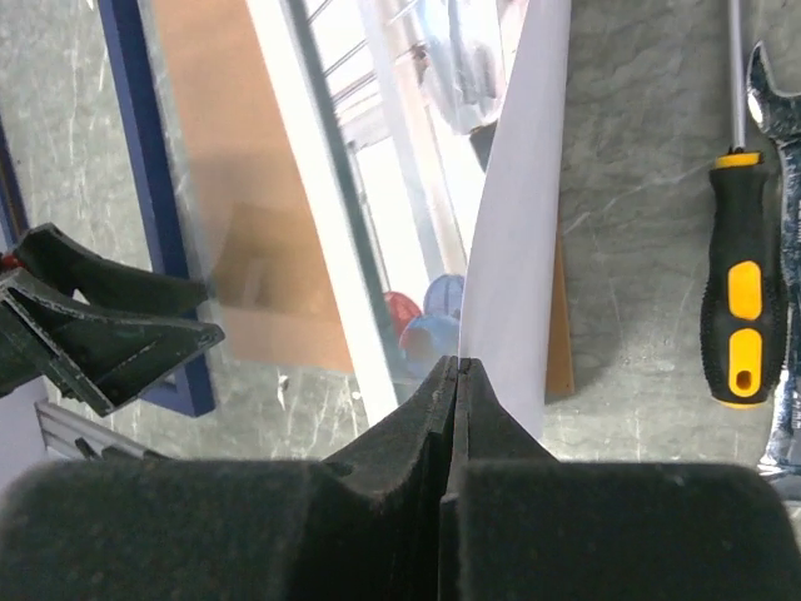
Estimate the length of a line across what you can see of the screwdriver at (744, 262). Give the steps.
Actual span ≈ 13.3 cm
Edges: (744, 75), (744, 407)
Apparent span = 407 − 75 = 332 px
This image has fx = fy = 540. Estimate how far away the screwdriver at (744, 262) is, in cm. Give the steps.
Depth = focal length × actual span ÷ apparent span = 540 × 13.3 ÷ 332 = 21.6 cm
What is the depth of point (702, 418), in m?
0.257
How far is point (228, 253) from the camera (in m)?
0.424
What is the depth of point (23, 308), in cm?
30.5
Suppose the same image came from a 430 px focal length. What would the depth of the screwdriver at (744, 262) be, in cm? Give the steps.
Depth = focal length × actual span ÷ apparent span = 430 × 13.3 ÷ 332 = 17.2 cm
